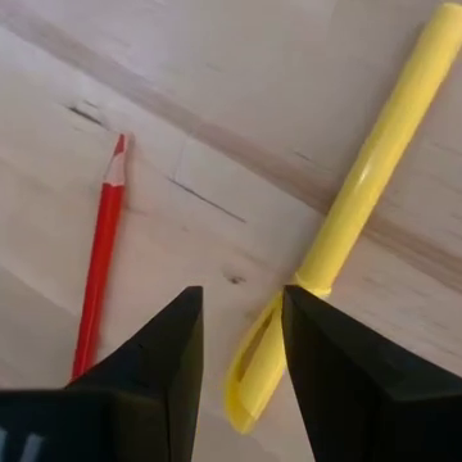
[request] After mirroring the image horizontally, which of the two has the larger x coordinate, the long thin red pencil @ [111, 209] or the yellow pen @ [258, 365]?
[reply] the long thin red pencil
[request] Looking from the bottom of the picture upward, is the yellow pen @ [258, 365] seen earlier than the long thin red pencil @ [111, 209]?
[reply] yes
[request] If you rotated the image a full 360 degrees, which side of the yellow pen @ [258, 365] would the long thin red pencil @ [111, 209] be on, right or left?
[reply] left
